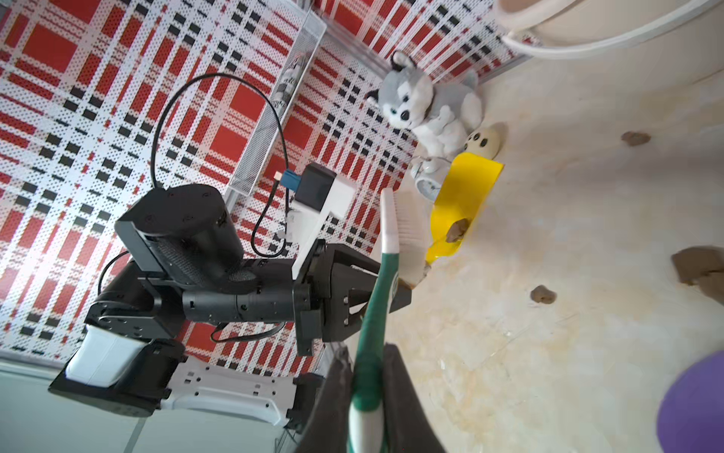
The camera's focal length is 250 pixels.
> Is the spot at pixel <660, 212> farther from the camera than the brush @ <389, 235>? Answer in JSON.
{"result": true}
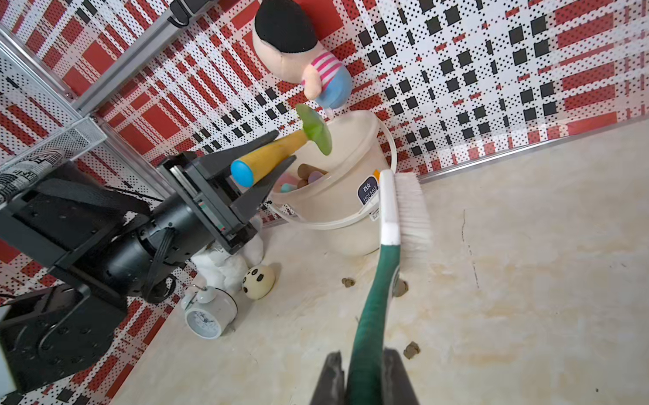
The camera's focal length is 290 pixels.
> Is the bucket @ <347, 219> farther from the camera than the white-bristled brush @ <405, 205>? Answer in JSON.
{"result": true}
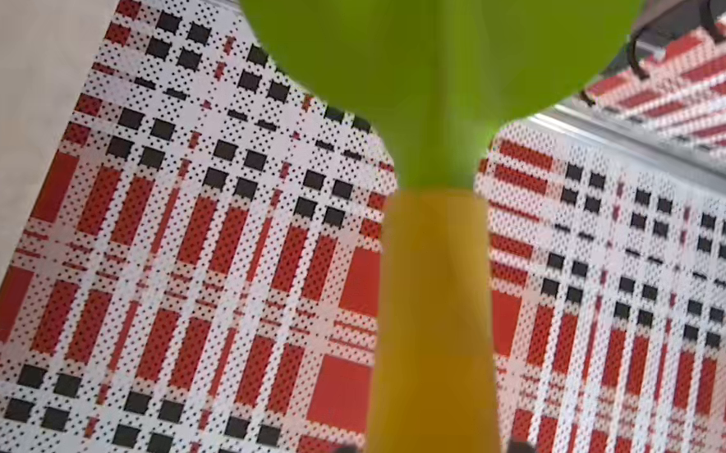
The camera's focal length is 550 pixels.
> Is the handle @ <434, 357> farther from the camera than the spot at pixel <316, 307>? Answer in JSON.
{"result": false}
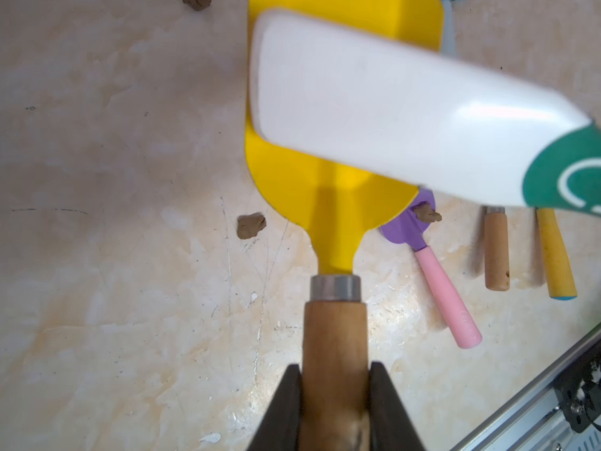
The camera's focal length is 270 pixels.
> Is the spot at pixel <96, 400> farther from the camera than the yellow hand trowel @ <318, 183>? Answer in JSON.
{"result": true}
